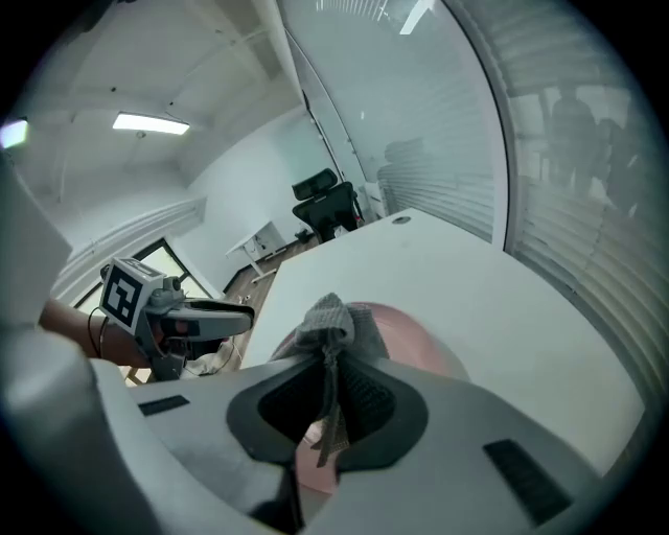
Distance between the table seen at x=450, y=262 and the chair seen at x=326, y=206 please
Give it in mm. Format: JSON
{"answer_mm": 1128}
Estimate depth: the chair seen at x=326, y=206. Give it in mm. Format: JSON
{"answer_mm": 1235}
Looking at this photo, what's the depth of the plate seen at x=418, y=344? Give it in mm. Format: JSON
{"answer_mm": 166}
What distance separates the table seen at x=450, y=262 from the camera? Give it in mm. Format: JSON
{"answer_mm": 271}
